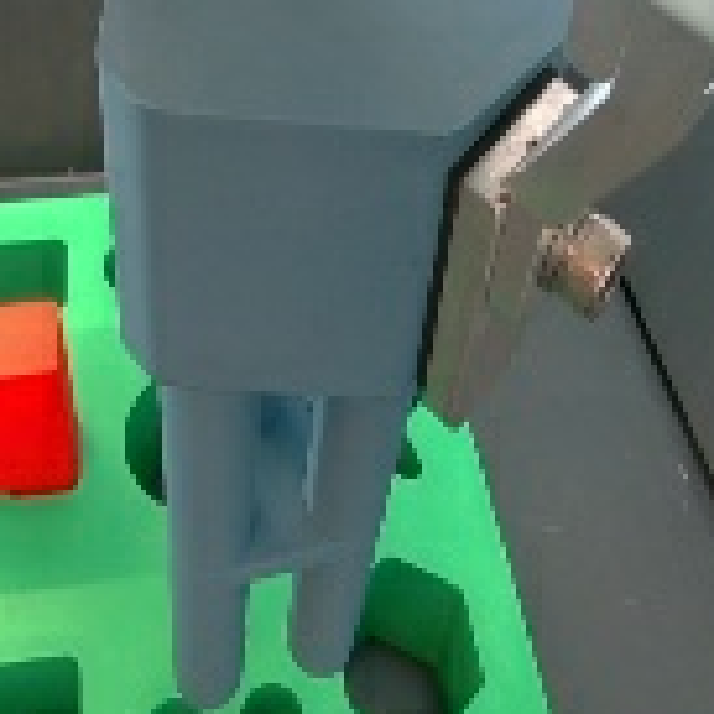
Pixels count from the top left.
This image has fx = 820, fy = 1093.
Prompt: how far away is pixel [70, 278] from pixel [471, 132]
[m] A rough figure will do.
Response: 0.28

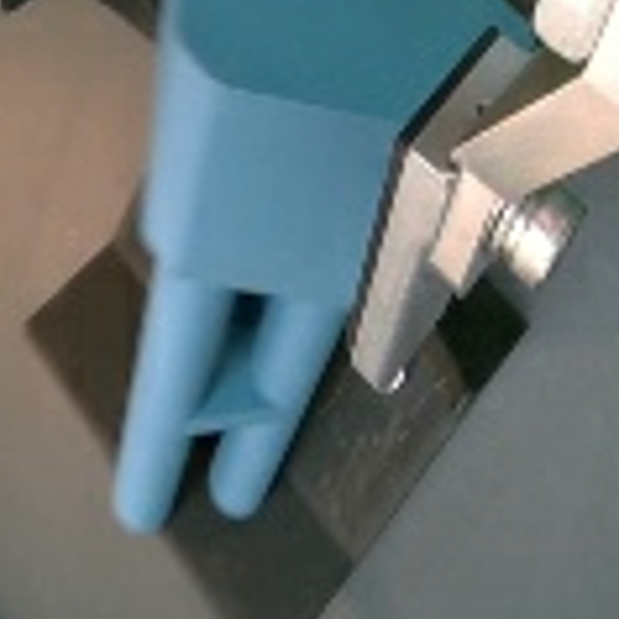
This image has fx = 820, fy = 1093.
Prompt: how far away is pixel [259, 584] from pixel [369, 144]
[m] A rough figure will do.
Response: 0.15

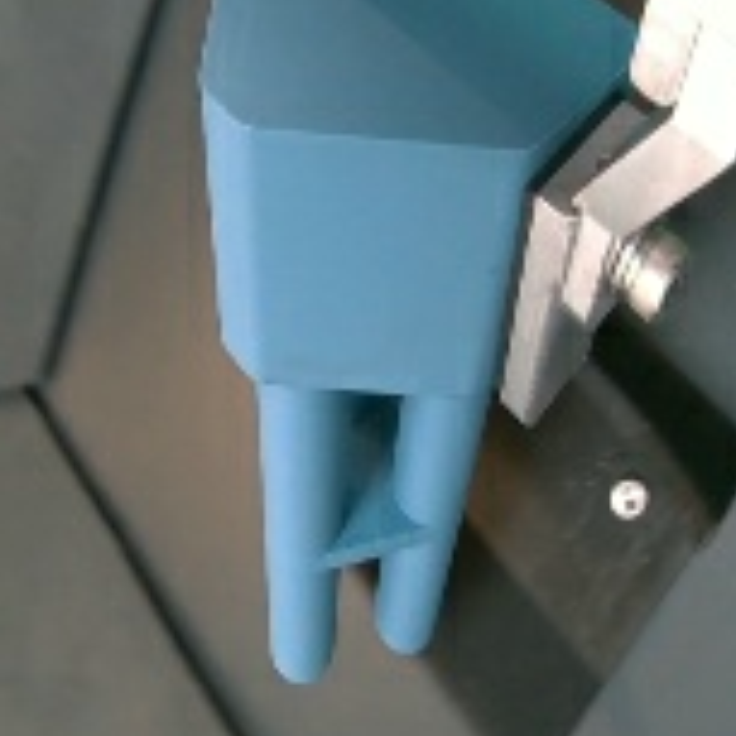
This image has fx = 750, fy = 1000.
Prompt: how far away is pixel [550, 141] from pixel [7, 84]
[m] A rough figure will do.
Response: 0.33

